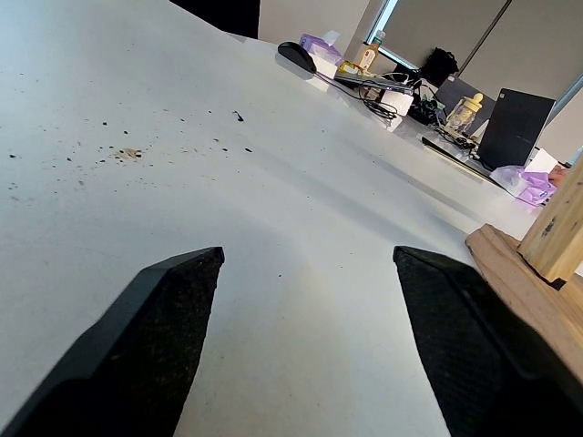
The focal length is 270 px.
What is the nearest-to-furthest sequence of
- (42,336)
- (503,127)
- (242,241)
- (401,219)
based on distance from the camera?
(42,336), (242,241), (401,219), (503,127)

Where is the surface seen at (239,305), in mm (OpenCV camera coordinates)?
(-27, 30, 120)

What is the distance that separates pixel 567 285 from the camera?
27.5 centimetres

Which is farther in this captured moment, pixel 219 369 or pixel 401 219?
pixel 401 219

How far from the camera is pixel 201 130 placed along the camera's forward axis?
0.710 feet

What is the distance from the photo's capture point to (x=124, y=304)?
5.9 centimetres

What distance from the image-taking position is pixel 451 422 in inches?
2.60

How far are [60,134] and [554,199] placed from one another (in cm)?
39.8

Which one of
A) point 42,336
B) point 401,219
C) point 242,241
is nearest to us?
point 42,336

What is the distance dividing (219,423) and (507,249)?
10.51 inches

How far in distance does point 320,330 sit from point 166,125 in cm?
17.7

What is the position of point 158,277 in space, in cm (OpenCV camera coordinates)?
(-3.4, 1.0, 6.6)

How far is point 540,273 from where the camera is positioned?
0.855ft

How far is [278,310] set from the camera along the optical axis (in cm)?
12.8

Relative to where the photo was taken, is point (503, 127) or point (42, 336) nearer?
point (42, 336)

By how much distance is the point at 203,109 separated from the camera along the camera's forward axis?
0.245 meters

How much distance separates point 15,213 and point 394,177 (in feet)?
1.166

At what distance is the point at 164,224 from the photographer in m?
0.134

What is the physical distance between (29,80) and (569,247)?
42.5 centimetres

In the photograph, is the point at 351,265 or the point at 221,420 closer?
the point at 221,420

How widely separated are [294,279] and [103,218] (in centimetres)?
9.3

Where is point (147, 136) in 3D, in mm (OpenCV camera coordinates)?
(-99, -64, 178)

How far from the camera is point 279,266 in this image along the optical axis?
14.9 cm
